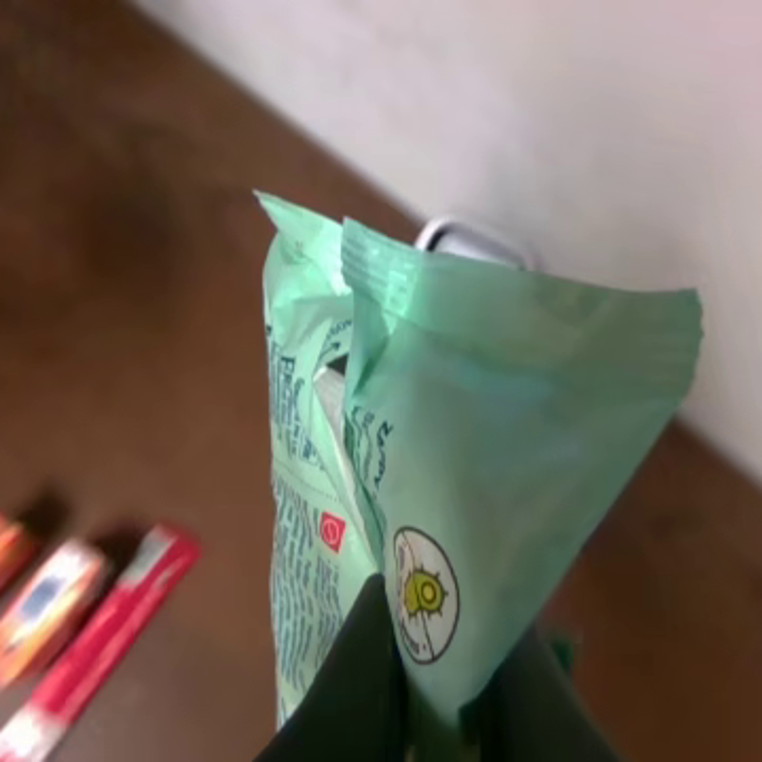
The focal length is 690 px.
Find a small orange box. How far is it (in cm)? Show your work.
Position in the image: (30, 633)
Endpoints: (17, 600), (67, 639)
Apparent size = sqrt((67 - 17)**2 + (639 - 600)**2) = 63 px
Real size ~ 3.6 cm
Depth = focal length * real size / apparent size = 690 * 3.6 / 63 = 39.4 cm
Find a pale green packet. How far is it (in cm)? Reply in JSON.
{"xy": [483, 519], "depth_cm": 7.3}
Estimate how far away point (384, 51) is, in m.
0.485
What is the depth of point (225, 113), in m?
0.579
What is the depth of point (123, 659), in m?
0.418
